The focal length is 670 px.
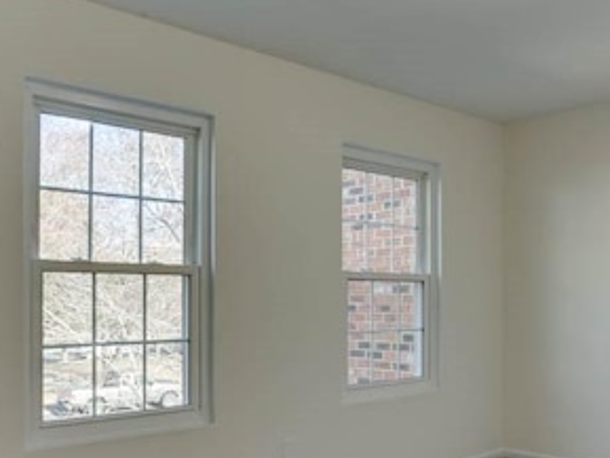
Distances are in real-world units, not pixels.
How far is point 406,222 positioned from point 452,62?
1141mm

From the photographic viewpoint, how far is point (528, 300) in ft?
15.5

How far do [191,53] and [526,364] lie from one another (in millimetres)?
3092

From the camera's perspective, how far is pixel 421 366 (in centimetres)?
436

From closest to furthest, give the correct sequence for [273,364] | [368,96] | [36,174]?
[36,174]
[273,364]
[368,96]

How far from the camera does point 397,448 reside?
4.05m

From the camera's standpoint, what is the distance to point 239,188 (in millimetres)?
3458

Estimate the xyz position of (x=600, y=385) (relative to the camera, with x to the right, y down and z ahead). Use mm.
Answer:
(1961, 1037, 4250)

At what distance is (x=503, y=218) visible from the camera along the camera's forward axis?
195 inches

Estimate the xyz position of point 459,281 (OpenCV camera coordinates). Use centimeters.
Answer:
(107, 37, 456)

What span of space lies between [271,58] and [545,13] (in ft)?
4.54

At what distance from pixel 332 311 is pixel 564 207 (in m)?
1.93

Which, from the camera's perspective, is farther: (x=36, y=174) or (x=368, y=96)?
(x=368, y=96)

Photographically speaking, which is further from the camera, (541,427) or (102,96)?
(541,427)

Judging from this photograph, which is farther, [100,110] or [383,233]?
[383,233]

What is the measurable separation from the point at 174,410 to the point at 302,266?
1033 millimetres

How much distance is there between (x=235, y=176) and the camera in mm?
3453

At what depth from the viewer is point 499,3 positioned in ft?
9.84

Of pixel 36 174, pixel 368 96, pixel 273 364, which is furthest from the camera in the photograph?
pixel 368 96

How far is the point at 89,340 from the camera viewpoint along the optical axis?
2973 millimetres

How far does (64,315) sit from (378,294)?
1961 mm

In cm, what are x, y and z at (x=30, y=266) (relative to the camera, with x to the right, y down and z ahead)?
(-112, 17, 282)

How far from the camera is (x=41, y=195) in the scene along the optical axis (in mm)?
2927
